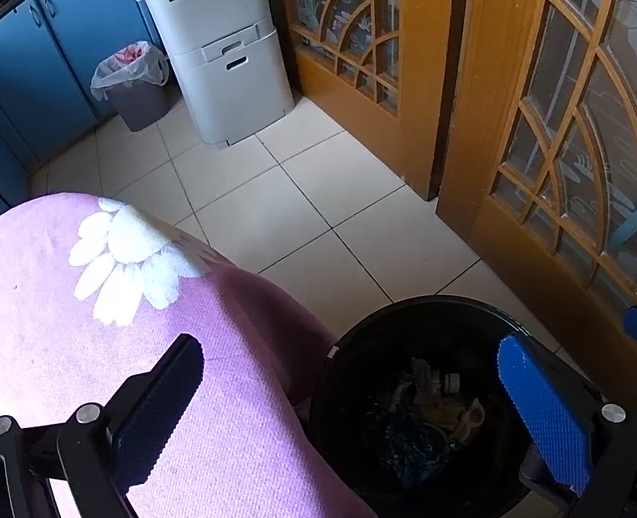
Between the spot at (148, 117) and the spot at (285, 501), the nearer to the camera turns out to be the spot at (285, 501).
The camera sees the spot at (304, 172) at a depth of 1.03m.
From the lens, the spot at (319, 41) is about 0.88m away.
